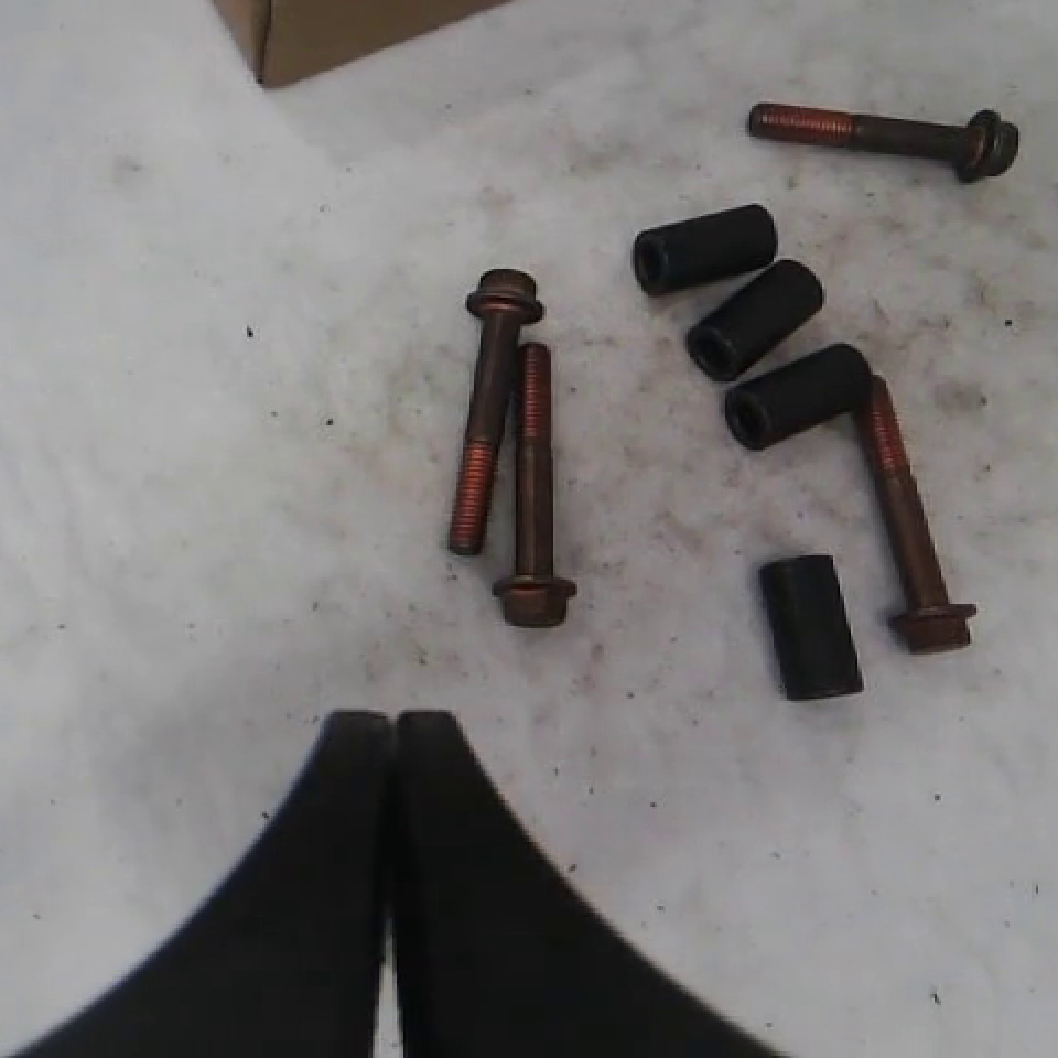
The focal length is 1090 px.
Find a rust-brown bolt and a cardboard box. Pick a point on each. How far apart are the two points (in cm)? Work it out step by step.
Rust-brown bolt: pixel (933, 627), depth ~ 26.4 cm
Cardboard box: pixel (292, 38), depth ~ 28.0 cm
Offset in the image plane ~ 21.5 cm
Depth offset = 28.0 - 26.4 = 1.6 cm
Distance = sqrt(offset in the image plane**2 + depth offset**2) = sqrt(21.5**2 + 1.6**2) = 21.6 cm
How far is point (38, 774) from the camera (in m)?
0.246
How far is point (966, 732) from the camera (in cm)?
27.4
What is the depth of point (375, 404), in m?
0.278
